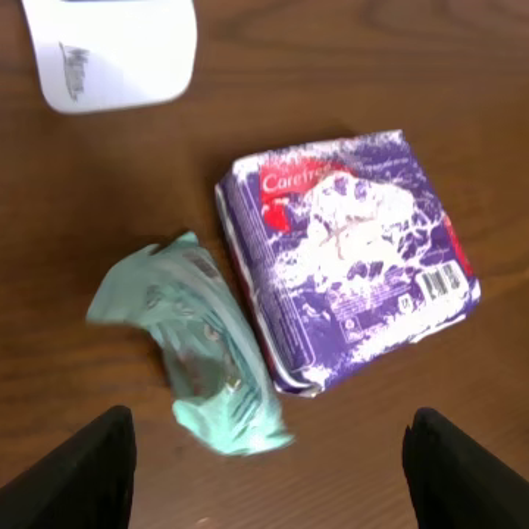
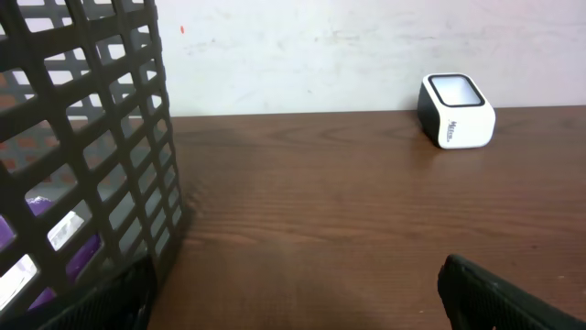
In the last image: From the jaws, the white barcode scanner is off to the right as seen in the photo.
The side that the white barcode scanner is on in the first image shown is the left.
